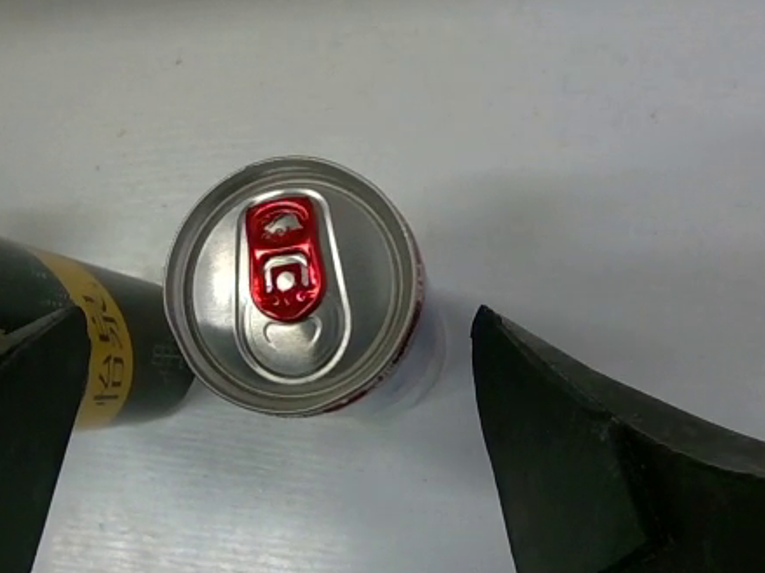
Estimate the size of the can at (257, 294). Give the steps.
Real span ~ 5.1 cm
Endpoints: (166, 309), (422, 268)
Span in the image = sqrt((422 - 166)**2 + (309 - 268)**2) = 259 px
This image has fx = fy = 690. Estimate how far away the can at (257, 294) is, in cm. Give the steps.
Distance = focal length * real span / span in the image = 690 * 5.1 / 259 = 13.6 cm
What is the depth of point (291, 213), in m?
0.135
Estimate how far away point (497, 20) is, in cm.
27.6
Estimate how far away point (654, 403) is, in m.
0.094
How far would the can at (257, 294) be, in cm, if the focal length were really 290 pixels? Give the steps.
Distance = focal length * real span / span in the image = 290 * 5.1 / 259 = 5.7 cm
